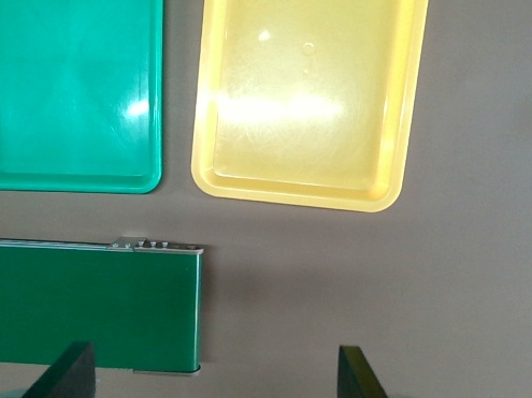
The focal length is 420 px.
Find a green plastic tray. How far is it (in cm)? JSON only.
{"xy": [59, 18], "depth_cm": 53.0}
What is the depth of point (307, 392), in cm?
58.7
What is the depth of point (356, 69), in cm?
52.7
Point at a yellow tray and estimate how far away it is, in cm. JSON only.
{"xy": [313, 29], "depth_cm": 52.3}
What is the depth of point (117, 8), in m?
0.526
